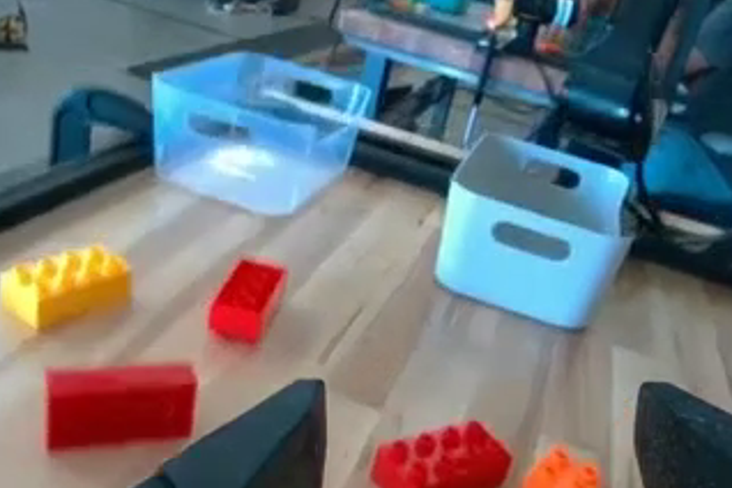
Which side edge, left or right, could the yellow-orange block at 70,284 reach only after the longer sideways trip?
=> right
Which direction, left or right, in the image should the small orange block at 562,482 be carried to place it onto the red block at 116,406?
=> left
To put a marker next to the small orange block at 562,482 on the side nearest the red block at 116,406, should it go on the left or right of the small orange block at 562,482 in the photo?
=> left
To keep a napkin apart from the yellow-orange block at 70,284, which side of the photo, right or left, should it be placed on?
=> right
